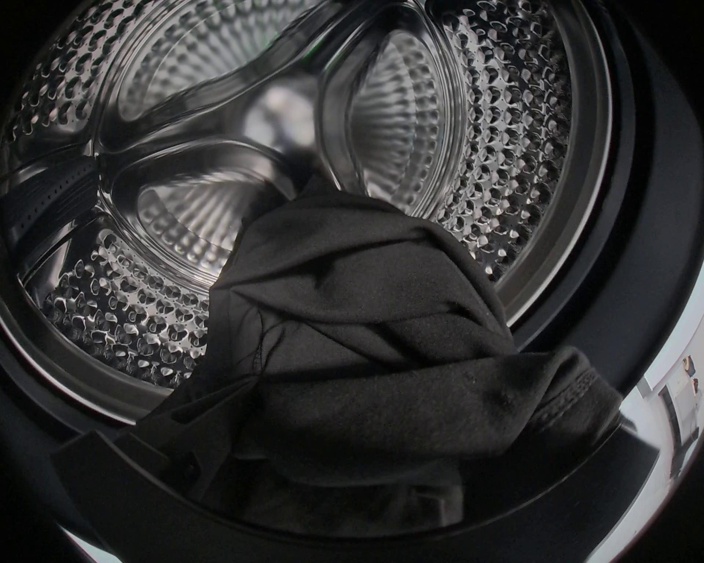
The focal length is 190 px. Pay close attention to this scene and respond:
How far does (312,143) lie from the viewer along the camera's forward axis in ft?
0.599

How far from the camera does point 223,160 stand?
0.160 m

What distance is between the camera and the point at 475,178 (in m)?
0.214

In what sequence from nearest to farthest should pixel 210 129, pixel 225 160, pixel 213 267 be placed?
1. pixel 210 129
2. pixel 225 160
3. pixel 213 267

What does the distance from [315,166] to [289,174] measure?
0.102ft

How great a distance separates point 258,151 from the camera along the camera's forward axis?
0.549 feet

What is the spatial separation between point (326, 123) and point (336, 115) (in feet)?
0.049

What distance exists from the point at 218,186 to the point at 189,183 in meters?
0.037

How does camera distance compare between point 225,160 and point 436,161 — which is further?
point 436,161

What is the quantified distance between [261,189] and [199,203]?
0.086m

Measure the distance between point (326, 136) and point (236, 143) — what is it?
98mm

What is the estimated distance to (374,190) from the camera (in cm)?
25.6

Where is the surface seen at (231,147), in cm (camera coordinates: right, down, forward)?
(-12.4, -13.9, 15.2)

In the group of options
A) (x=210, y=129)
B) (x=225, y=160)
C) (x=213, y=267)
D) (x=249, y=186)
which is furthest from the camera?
(x=213, y=267)

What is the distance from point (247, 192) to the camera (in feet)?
0.652

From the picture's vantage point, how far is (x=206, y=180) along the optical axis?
0.171 meters

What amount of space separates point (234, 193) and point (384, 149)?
0.204 metres

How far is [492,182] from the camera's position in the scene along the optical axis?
191 mm

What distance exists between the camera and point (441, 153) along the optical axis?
0.244 metres

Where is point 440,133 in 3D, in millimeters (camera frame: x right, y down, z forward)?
(136, -222, 227)

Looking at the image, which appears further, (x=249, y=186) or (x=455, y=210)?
(x=455, y=210)

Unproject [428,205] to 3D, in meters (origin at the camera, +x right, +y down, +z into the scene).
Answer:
(0.123, -0.121, 0.279)
